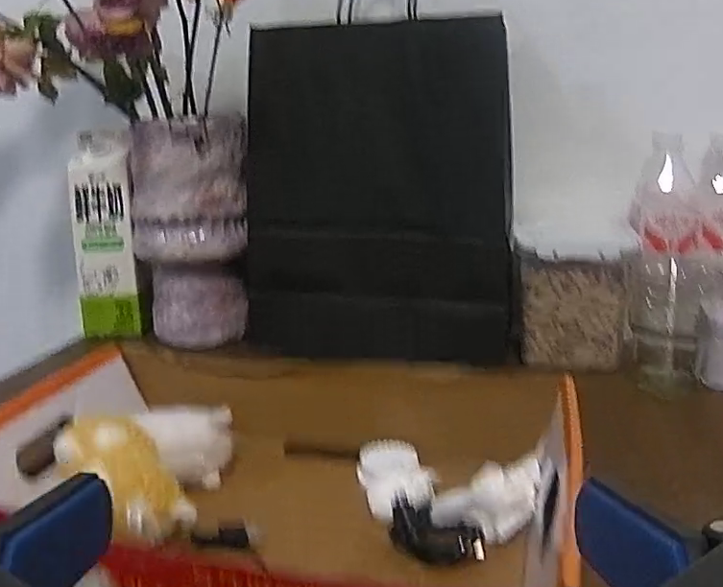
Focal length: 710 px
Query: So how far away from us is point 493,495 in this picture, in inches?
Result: About 15.8 inches.
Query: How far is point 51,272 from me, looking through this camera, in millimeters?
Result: About 934 millimeters.
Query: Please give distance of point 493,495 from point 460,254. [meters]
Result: About 0.300 meters.
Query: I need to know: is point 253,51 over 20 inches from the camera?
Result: Yes.
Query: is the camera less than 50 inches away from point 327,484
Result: Yes.
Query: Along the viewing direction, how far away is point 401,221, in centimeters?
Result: About 67.1 centimeters.
